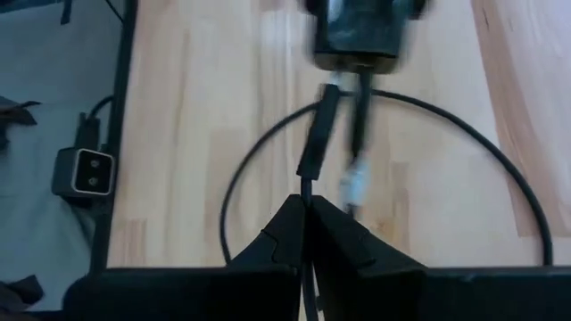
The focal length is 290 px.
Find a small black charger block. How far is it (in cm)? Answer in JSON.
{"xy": [84, 170], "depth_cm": 28.3}
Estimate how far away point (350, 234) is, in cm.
7.3
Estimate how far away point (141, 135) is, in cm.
33.1
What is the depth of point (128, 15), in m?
0.378
